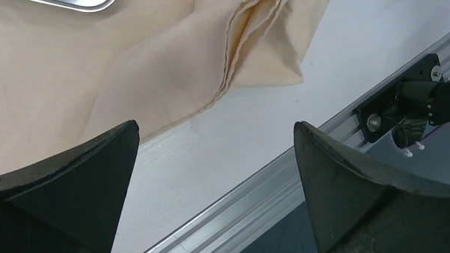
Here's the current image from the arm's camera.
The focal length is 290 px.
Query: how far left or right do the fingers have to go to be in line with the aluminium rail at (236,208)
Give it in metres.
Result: 0.017 m to the right
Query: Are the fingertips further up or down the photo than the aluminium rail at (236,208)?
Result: up
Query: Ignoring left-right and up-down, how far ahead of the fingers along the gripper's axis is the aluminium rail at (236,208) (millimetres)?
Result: ~49 mm
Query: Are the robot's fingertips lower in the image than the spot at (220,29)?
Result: yes
